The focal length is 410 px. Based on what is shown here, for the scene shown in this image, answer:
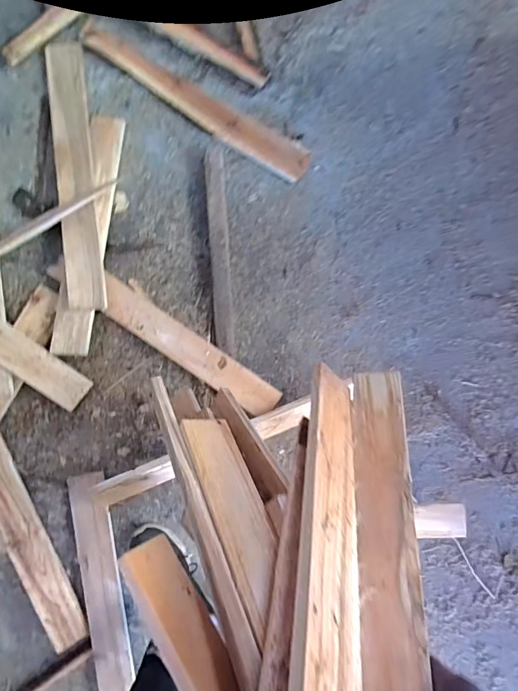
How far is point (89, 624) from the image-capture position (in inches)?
29.41

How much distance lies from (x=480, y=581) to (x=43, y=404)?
95.6cm

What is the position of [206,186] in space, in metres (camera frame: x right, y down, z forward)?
(-0.098, -0.294, 0.753)

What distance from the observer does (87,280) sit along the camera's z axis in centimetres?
72.4

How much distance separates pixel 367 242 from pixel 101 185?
0.521 meters

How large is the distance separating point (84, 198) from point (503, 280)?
0.839 meters

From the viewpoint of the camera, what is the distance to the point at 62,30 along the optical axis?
74.0 centimetres

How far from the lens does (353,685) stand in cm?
29.7

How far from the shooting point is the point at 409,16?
806 millimetres

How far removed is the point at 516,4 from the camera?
2.712 ft

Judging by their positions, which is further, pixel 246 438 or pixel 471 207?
pixel 471 207

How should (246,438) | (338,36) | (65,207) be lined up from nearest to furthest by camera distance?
(246,438)
(65,207)
(338,36)

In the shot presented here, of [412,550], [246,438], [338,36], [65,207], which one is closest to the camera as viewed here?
[412,550]

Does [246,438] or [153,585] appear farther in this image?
[246,438]

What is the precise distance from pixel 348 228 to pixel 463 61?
0.412 metres

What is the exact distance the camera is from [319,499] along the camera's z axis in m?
0.384

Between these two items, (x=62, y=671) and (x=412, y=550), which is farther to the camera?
(x=62, y=671)

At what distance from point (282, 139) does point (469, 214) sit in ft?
1.349

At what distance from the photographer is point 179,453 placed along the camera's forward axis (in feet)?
1.620

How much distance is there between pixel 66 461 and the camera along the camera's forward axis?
76.4cm

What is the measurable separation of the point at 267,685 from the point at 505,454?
762mm

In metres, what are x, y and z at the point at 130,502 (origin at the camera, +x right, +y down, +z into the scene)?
(-0.248, 0.302, 0.785)

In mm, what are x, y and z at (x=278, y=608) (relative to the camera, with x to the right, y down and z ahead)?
(16, 217, 336)
